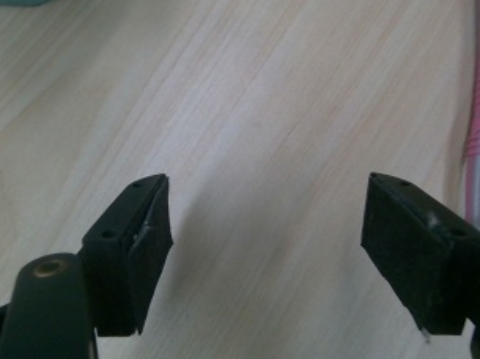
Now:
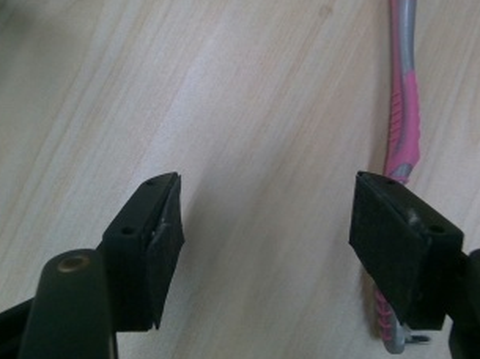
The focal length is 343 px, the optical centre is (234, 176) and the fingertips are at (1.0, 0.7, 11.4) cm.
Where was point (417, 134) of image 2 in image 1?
out of view
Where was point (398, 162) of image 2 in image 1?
out of view
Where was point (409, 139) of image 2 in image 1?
out of view
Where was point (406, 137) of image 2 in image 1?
out of view
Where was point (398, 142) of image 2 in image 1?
out of view
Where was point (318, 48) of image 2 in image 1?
[407, 19]
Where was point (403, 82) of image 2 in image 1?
out of view
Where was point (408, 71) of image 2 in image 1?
out of view
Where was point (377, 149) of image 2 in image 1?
[461, 113]
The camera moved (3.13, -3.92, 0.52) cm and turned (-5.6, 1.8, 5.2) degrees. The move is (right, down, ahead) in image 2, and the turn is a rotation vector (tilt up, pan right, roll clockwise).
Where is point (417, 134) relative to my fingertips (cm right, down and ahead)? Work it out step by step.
In image 1: out of view, so can't triangulate
Depth ≈ 13.2 cm
Right of the camera = (x - centre x) · depth / focal length = (417 - 234) · 13.2 / 343 = 7.0 cm
Down from the camera = (y - centre y) · depth / focal length = (134 - 176) · 13.2 / 343 = -1.6 cm
Offset = (right, down, depth) - fingertips = (7.0, -1.6, 13.2) - (1.0, 0.7, 11.4) = (6.0, -2.3, 1.8) cm
If I closed now, would that point be between the fingertips? no
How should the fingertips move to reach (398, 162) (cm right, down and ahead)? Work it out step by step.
In image 1: out of view, so can't triangulate
Depth ≈ 13.3 cm
Right of the camera = (x - centre x) · depth / focal length = (398 - 234) · 13.3 / 343 = 6.4 cm
Down from the camera = (y - centre y) · depth / focal length = (162 - 176) · 13.3 / 343 = -0.5 cm
Offset = (right, down, depth) - fingertips = (6.4, -0.5, 13.3) - (1.0, 0.7, 11.4) = (5.4, -1.2, 1.9) cm
If I closed now, would that point be between the fingertips? no
